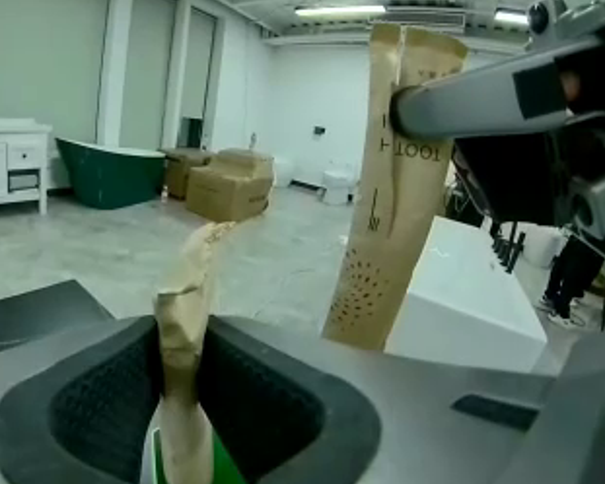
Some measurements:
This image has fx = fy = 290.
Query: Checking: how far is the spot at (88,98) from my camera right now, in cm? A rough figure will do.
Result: 248 centimetres
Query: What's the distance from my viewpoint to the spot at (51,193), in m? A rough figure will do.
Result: 2.44 metres
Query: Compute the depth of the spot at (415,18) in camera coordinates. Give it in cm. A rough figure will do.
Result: 390 centimetres
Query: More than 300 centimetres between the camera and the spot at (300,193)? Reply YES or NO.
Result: YES
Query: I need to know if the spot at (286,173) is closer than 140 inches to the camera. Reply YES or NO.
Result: NO
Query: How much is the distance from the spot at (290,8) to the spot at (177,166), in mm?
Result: 3413 millimetres
